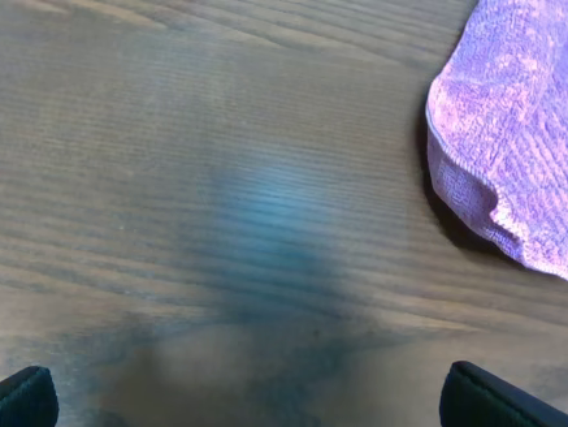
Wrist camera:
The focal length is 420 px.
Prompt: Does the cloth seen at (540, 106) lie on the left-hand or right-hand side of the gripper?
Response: right

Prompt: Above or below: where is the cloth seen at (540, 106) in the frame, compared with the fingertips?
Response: above

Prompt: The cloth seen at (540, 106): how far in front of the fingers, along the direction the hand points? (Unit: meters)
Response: 0.219 m

